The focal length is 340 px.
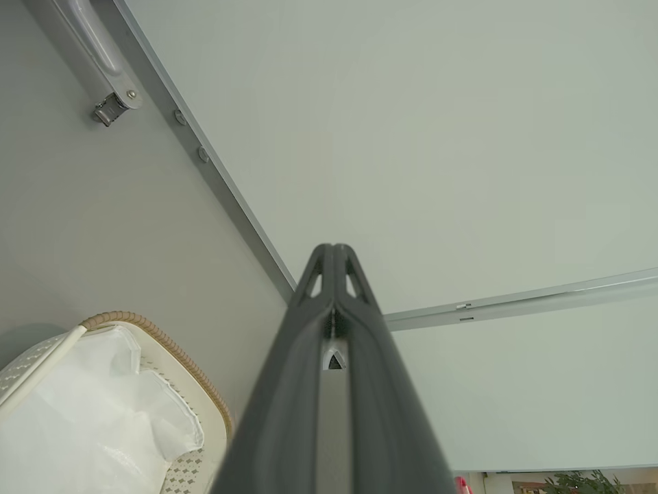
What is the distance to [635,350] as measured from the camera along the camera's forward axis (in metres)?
0.858

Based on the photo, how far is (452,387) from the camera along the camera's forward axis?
1.103m

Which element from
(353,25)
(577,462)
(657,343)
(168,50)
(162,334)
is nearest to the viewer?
(162,334)

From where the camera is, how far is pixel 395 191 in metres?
0.704

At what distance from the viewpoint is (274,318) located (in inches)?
36.52

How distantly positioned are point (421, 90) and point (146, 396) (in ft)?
2.116

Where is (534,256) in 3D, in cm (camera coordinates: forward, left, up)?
(74.4, -45.5, -2.2)

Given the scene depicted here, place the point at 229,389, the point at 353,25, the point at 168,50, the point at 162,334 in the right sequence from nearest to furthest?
1. the point at 162,334
2. the point at 353,25
3. the point at 168,50
4. the point at 229,389

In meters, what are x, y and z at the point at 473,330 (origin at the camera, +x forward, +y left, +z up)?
(0.922, -0.394, -0.227)

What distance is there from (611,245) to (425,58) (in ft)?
1.791

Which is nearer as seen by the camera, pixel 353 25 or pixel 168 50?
pixel 353 25

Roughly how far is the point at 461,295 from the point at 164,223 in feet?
2.321

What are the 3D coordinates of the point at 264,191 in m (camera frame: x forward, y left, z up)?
(0.757, 0.145, 0.126)

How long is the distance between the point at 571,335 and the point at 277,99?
0.915 meters

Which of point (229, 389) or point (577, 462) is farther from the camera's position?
point (577, 462)

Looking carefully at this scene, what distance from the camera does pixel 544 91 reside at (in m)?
0.535

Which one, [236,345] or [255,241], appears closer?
[236,345]

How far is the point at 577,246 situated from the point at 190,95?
85.4cm

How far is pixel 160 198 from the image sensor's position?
652 millimetres

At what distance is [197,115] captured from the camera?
67.0cm

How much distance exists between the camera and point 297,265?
87.4cm

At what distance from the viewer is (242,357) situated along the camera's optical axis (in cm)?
77.5

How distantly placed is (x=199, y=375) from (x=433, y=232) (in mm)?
546
